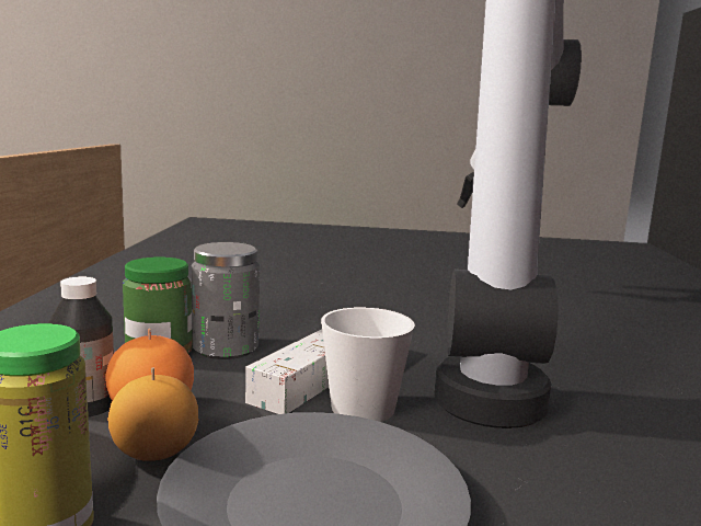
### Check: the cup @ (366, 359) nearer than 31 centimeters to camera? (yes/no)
No

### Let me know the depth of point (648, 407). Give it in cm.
66.6

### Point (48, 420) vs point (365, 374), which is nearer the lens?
point (48, 420)

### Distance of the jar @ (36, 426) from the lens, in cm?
37.9

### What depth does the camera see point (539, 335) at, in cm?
59.1

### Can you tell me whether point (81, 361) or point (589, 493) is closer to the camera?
point (81, 361)

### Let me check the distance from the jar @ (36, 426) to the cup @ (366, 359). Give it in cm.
28.2

